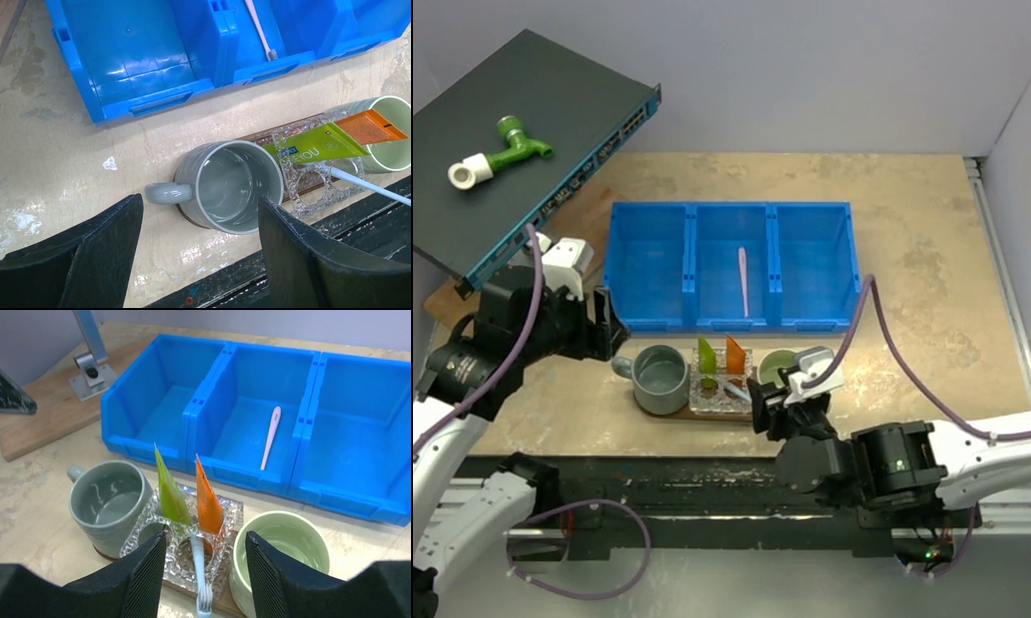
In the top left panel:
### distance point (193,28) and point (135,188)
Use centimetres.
20.7 cm

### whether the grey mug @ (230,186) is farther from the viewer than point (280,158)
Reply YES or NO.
YES

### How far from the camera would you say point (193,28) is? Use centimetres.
32.7 cm

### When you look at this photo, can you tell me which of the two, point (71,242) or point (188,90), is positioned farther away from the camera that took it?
point (188,90)

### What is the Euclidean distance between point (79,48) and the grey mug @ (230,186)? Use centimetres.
24.8 cm

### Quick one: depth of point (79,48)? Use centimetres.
33.9 cm

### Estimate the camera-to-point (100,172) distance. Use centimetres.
33.8 cm

